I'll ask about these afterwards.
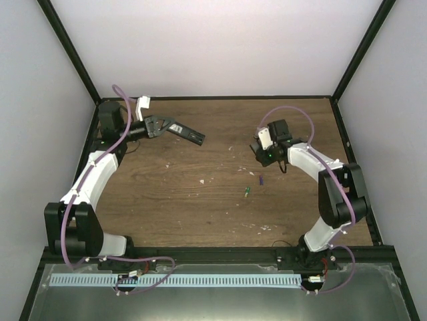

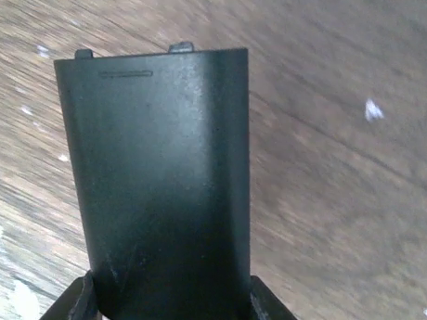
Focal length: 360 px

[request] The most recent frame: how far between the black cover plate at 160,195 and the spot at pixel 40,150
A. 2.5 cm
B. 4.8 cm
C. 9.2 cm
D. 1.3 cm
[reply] C
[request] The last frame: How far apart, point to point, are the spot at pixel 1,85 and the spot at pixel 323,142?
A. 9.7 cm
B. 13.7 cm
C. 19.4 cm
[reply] B
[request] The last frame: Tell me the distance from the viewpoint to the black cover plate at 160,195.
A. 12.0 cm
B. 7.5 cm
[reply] B
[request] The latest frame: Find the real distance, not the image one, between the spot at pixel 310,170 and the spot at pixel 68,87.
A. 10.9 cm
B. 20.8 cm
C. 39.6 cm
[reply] A
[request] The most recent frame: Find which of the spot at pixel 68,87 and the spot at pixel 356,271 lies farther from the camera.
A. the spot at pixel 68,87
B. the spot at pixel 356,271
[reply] B
